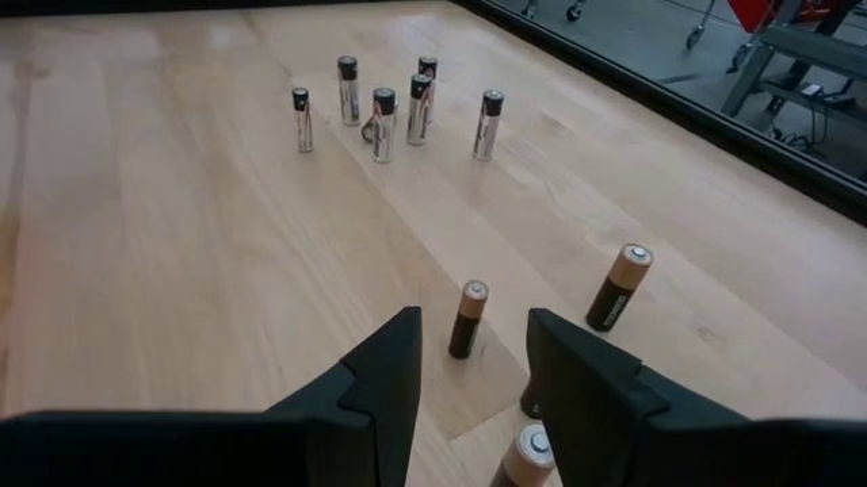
Relative to where the gripper currently aims, the silvery battery at (492, 99) lies 2cm to the right and 5cm up.
The remaining forward travel before the fingers are even with the small copper-topped dark battery at (474, 296) is 5cm.
